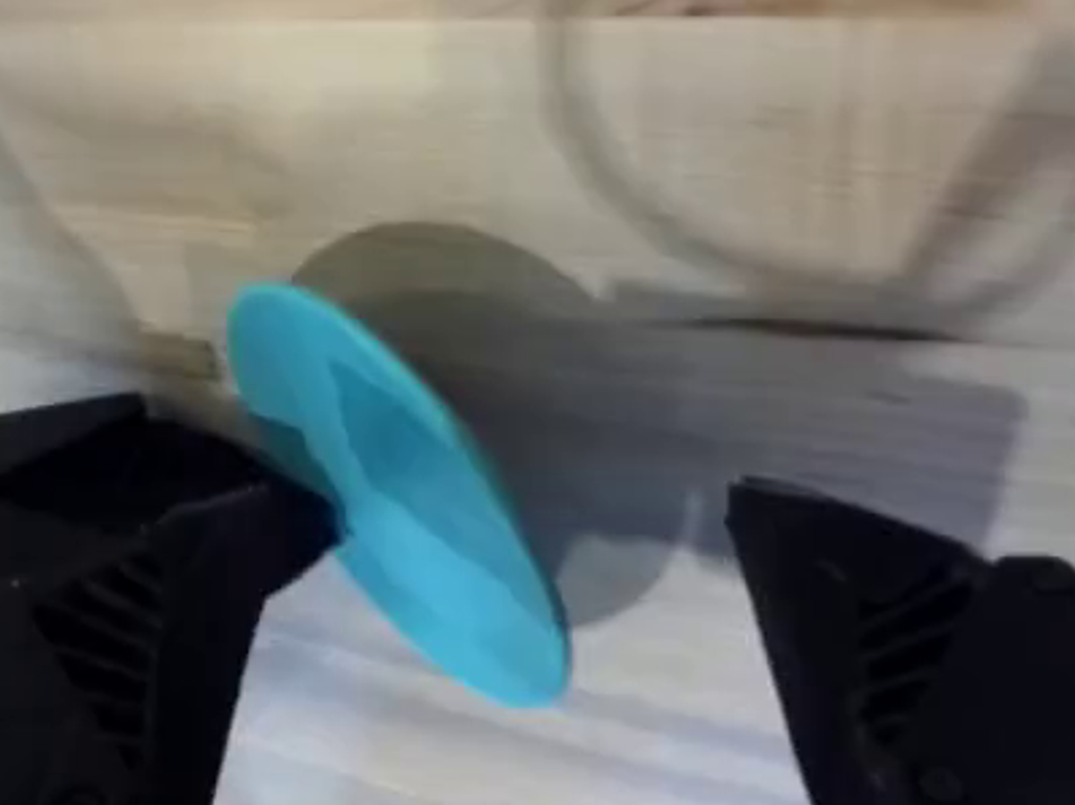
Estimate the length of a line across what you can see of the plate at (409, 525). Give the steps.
Real size ~ 11.1 cm
Edges: (258, 285), (546, 703)
Size in pixels = sqrt((546 - 258)**2 + (703 - 285)**2) = 508 px
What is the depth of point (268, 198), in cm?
23.6
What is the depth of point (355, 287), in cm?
23.8
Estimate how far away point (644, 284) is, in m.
0.208
